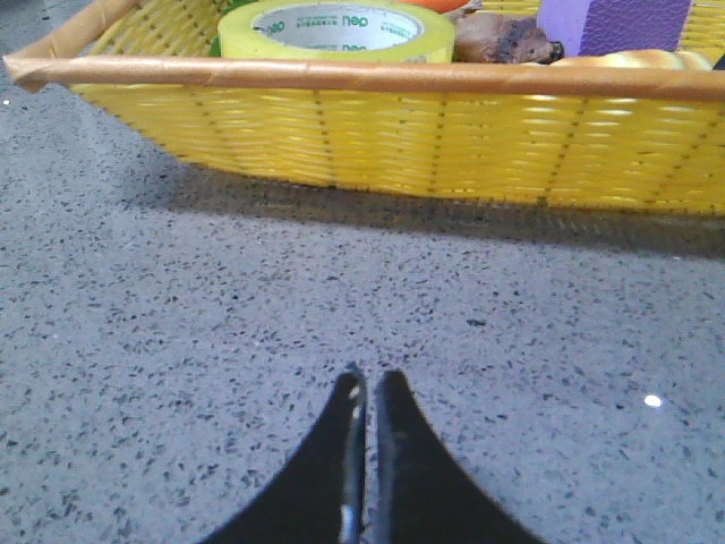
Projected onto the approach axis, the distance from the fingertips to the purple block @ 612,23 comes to 23.1 centimeters.
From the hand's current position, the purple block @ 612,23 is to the right.
